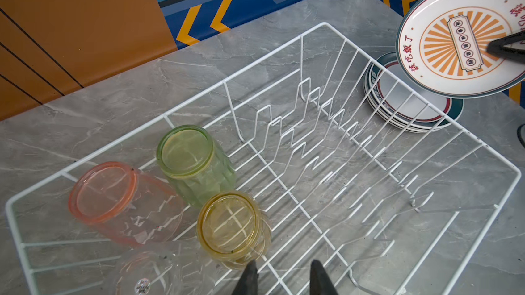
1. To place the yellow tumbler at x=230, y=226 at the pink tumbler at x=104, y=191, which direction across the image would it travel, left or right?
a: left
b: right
a
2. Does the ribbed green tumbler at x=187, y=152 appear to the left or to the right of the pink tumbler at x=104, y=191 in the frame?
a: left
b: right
b
